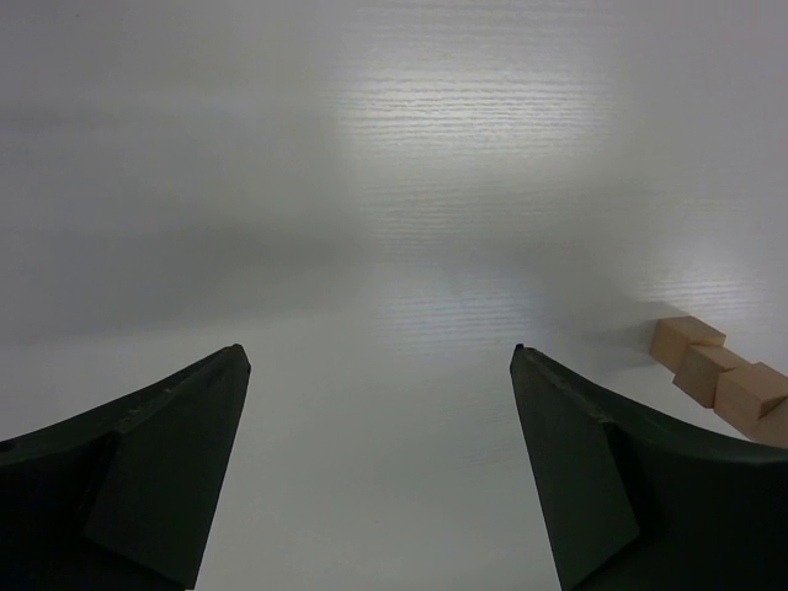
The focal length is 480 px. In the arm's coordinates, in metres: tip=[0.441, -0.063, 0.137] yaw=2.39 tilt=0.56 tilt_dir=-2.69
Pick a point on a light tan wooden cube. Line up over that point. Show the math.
Light tan wooden cube: pixel (751, 390)
Spot straight below the gripper: (334, 253)
Error right in the image ≈ 0.221 m
Error up in the image ≈ -0.075 m
Image right, in the arm's axes = (cos(yaw), sin(yaw)) = (cos(2.39), sin(2.39)) = (-0.731, 0.683)
Image up, in the arm's axes = (-sin(yaw), cos(yaw)) = (-0.683, -0.731)
Move = error right * image right + error up * image up = 0.221 * (-0.731, 0.683) + (-0.075) * (-0.683, -0.731) = (-0.110, 0.206) m
Target = tip + move = (0.441, -0.063) + (-0.110, 0.206) = (0.331, 0.143) m
Distance to move = sqrt((-0.110)^2 + 0.206^2) = 0.234 m
Lined up before the move (within 0.02 m)? 0.234 >= 0.02, so no
